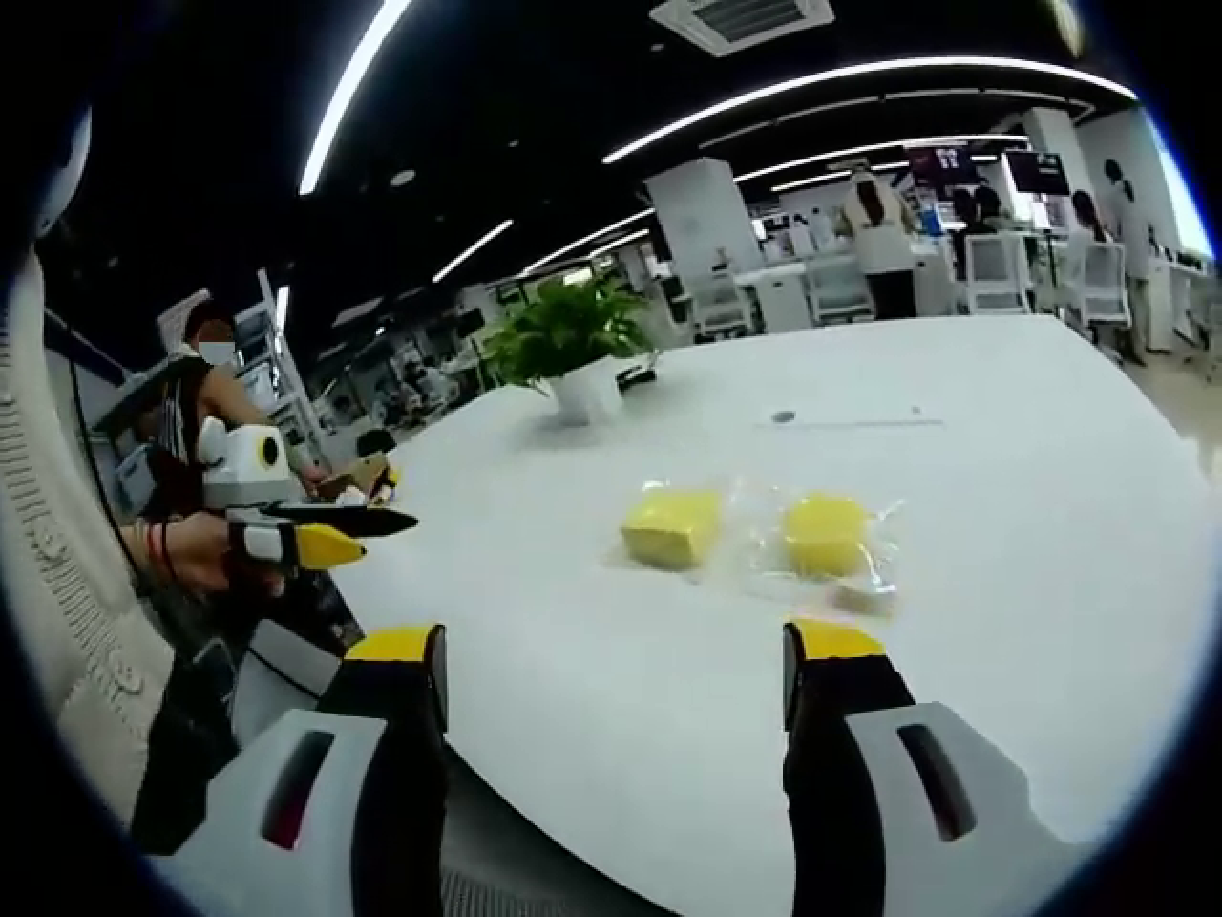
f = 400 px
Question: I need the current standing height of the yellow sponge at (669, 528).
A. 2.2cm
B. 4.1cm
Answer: B.

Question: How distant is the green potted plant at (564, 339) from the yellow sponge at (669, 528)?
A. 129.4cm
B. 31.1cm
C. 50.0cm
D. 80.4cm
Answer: C.

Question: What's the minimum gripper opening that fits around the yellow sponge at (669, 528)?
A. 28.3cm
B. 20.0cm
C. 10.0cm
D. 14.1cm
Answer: C.

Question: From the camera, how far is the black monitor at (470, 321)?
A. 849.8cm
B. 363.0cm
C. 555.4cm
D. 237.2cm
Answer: C.

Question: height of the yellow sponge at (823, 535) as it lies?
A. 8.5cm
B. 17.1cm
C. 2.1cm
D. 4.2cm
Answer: D.

